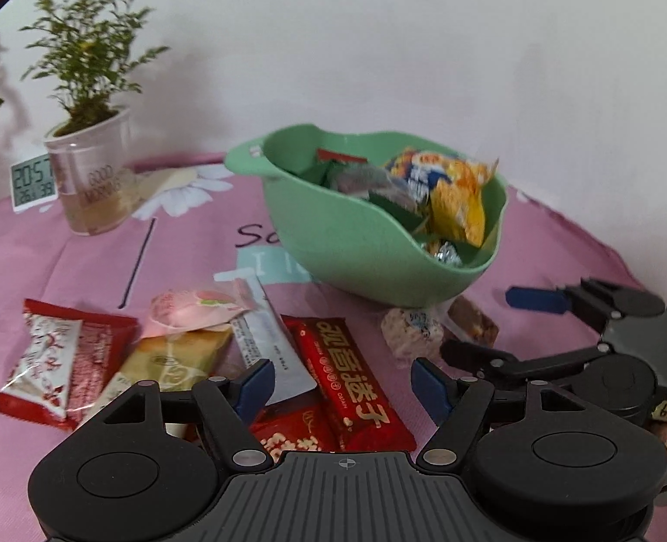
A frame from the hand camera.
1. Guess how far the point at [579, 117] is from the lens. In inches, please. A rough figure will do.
It's roughly 14 inches from the lens.
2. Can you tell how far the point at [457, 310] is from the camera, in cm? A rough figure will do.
It's roughly 22 centimeters from the lens.
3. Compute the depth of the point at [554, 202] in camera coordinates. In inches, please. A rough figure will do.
Looks like 17 inches.
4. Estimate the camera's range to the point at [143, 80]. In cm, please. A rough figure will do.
32 centimeters or so.
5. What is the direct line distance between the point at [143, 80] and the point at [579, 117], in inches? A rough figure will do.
roughly 25 inches
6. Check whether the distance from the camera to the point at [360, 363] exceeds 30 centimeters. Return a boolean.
false
